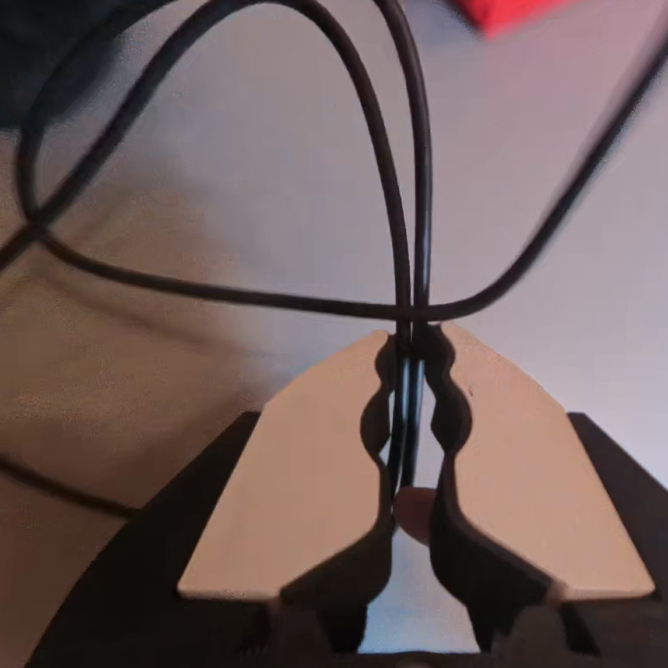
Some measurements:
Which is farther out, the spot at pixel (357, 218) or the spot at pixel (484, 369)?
the spot at pixel (357, 218)
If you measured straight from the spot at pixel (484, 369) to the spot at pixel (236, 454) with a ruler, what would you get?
0.056 metres
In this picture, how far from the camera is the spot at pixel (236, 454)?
0.088 metres
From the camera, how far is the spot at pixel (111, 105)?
0.233 metres
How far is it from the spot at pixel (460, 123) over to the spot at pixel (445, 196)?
0.041 metres
